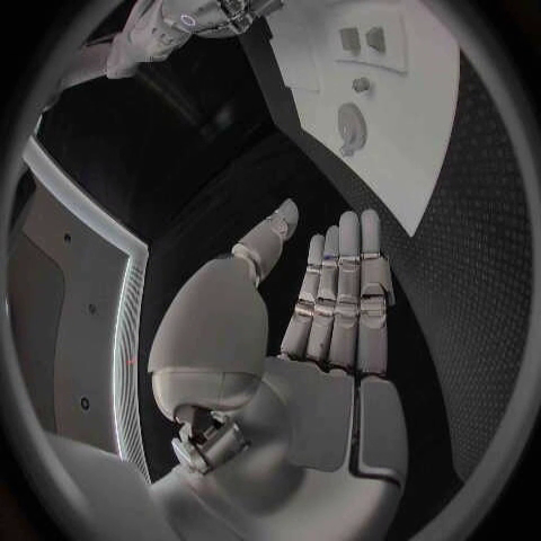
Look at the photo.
How much distance separates the camera from the point at <175, 219>?
Answer:
1300 millimetres.
500 millimetres — is the point at <349, 182> closer than that to the camera?
Answer:
Yes.
camera distance: the point at <230, 160> less than the point at <352, 168>?
Answer:
No.
distance camera the point at <214, 212>
Answer:
1089 millimetres.
Range to the point at <388, 189>?
Answer:
159 millimetres.
What distance separates the point at <250, 168> from the camera?
Answer:
1081 millimetres.
How far from the point at <388, 189> is the point at <214, 212>?
Answer:
1137 millimetres.
If you measured straight from the point at <250, 168> to the point at <352, 168> with a ruler, what would you get?
Answer:
1040 millimetres.
